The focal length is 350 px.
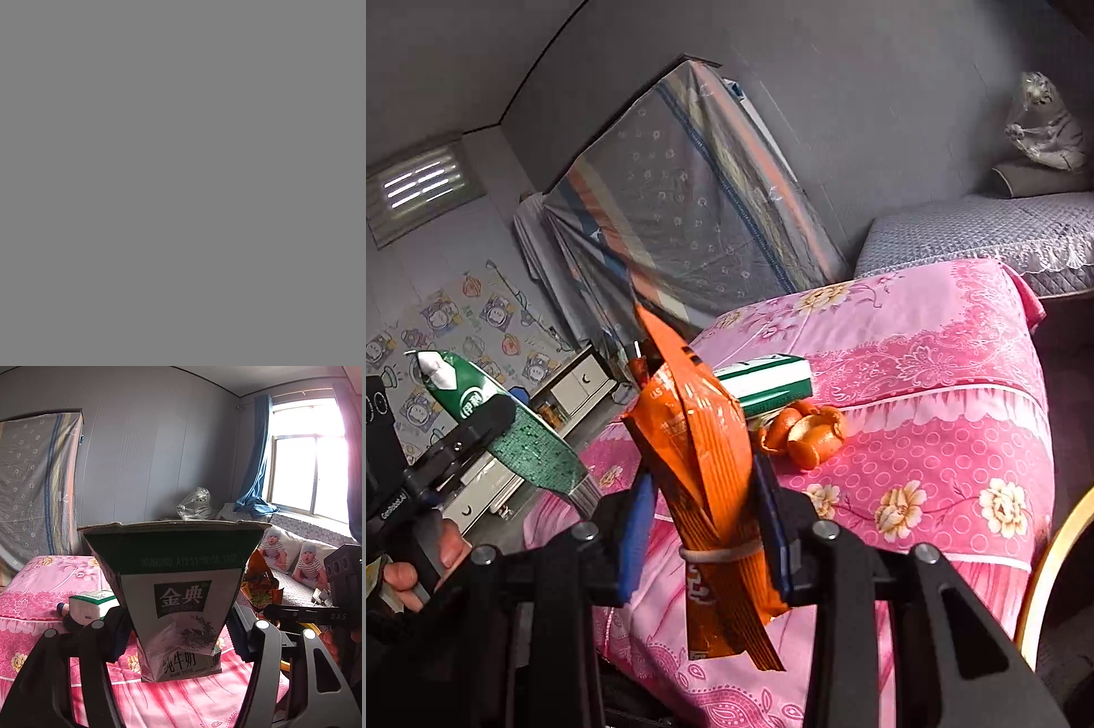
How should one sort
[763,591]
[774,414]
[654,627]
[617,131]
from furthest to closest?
[617,131] → [774,414] → [654,627] → [763,591]

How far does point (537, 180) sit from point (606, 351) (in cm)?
177.6

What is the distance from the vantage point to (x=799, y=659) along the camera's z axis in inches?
6.33

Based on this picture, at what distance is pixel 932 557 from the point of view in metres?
0.06

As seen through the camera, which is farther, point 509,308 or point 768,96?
point 509,308

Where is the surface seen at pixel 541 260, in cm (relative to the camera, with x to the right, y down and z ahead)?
(-146.8, -83.9, 234.4)

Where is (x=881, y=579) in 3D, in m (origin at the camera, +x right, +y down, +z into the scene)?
(0.038, 0.052, 0.066)

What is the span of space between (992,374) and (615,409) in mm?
2494

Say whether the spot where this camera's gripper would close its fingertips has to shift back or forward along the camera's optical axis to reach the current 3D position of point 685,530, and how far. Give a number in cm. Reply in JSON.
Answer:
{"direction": "back", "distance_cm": 2.5}

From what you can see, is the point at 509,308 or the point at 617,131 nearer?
the point at 617,131

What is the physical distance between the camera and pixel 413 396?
1.52 meters

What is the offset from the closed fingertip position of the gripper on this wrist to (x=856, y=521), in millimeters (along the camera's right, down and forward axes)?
(113, 81, 116)

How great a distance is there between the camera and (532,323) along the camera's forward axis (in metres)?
2.43

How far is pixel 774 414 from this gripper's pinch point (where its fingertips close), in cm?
28.0

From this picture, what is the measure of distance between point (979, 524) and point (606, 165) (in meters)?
2.10

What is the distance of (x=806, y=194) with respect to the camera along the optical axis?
1808mm

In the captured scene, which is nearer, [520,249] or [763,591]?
[763,591]

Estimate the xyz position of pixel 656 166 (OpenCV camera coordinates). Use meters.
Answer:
(-0.357, -1.021, 1.534)

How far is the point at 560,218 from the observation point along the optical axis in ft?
6.60

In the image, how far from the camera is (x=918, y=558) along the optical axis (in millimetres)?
64

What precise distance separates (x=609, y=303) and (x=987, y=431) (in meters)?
2.35

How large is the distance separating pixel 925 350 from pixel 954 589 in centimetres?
37.9

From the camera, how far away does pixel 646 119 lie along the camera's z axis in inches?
54.26

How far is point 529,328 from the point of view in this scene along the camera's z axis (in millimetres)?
2393

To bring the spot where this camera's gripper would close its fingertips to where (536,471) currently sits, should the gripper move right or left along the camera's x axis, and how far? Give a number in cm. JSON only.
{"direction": "left", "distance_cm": 9.9}

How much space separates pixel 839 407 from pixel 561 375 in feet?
8.16

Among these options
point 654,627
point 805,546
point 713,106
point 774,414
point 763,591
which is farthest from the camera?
point 713,106
